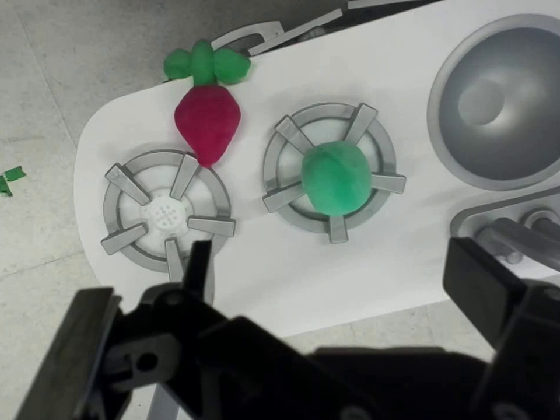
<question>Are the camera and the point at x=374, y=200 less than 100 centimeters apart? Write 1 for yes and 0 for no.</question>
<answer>1</answer>
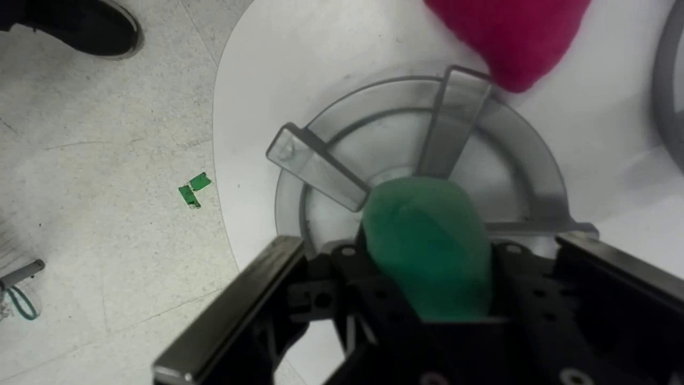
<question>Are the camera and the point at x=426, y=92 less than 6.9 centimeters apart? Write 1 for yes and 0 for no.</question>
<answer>0</answer>
